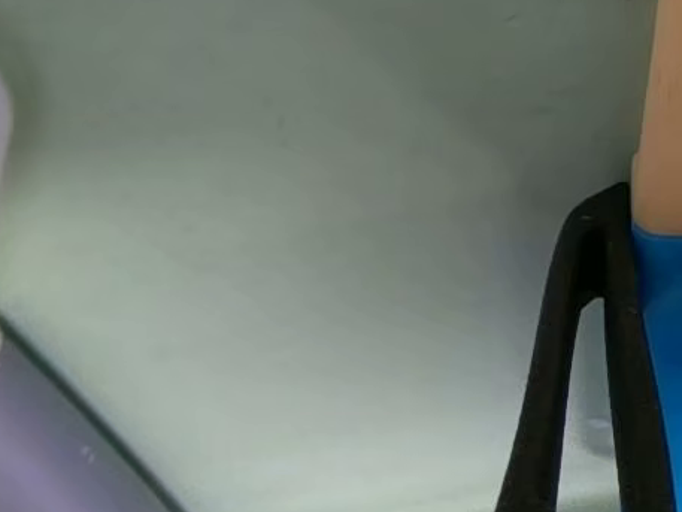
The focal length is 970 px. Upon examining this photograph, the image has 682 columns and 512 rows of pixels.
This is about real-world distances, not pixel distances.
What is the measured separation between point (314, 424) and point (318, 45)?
80 mm

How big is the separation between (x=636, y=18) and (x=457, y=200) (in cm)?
3.6

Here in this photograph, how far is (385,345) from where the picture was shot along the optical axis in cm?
15.3

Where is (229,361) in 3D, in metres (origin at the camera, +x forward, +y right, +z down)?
(0.163, -0.017, 0.017)

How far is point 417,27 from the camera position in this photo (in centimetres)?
10.8

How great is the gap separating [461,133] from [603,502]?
8.0 centimetres

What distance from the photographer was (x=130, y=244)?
145 mm

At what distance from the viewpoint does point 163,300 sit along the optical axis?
15.3cm

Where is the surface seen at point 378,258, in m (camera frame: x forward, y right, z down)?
(0.138, 0.006, 0.000)

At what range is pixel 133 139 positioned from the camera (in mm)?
130

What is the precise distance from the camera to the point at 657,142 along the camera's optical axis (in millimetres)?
97

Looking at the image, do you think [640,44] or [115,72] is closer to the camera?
[640,44]

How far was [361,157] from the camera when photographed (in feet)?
0.407

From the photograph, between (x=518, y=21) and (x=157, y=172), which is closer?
(x=518, y=21)

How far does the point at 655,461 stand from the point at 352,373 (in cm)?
8.3

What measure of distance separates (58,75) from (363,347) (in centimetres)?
5.8

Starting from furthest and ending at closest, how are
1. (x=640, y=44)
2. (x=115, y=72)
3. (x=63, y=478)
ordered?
(x=63, y=478) > (x=115, y=72) > (x=640, y=44)

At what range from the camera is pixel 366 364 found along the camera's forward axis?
15.8cm

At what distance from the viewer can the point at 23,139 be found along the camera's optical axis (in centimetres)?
13.4

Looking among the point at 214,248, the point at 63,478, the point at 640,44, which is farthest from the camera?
the point at 63,478

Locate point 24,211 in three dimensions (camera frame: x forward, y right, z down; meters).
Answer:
(0.143, -0.040, -0.006)

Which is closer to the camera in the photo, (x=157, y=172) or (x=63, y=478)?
(x=157, y=172)
